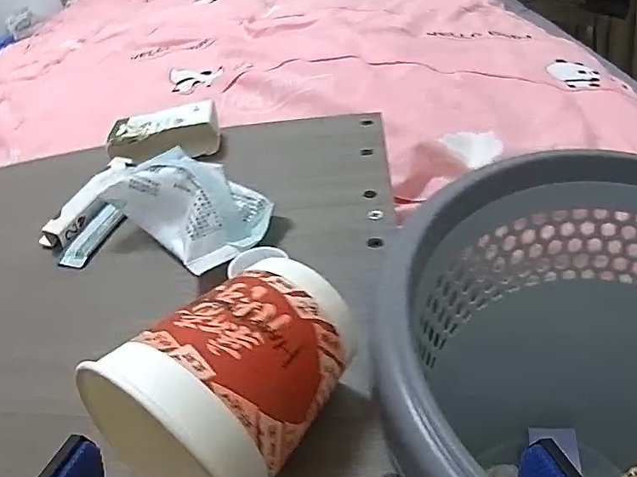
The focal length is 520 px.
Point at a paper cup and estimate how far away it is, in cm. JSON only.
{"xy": [205, 403], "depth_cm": 13.5}
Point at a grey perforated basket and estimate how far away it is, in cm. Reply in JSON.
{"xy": [634, 303], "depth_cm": 30.7}
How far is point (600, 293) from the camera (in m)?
0.314
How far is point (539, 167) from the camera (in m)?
0.268
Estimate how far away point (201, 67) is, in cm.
72.7
